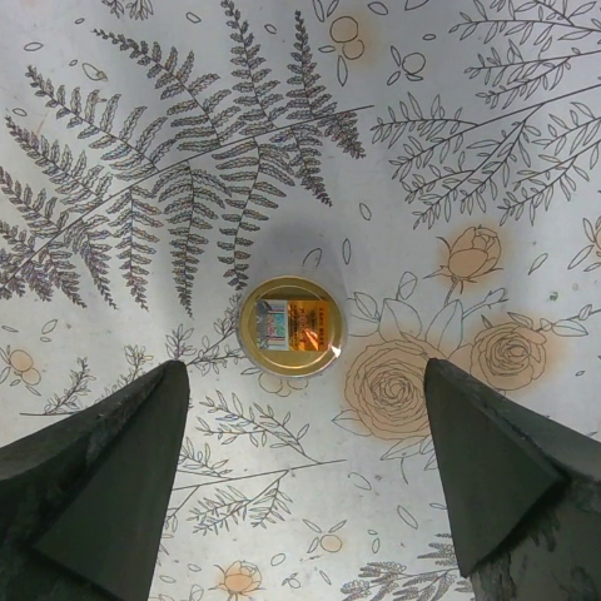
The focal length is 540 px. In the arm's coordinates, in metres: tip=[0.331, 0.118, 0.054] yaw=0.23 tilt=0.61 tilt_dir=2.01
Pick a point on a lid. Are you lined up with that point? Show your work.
Lid: pixel (289, 328)
Spot straight below the gripper: (321, 330)
Error right in the picture ≈ -0.011 m
Error up in the picture ≈ 0.000 m
Picture right, in the arm's axes = (cos(yaw), sin(yaw)) = (cos(0.23), sin(0.23)) = (0.974, 0.228)
Picture up, in the arm's axes = (-sin(yaw), cos(yaw)) = (-0.228, 0.974)
Move = error right × picture right + error up × picture up = -0.011 × (0.974, 0.228) + 0.000 × (-0.228, 0.974) = (-0.011, -0.003) m
New position = tip + move = (0.331, 0.118) + (-0.011, -0.003) = (0.320, 0.115) m
Length of the move = √((-0.011)² + (-0.003)²) = 0.011 m
Lined up (within 0.02 m)? 0.011 < 0.02, so yes
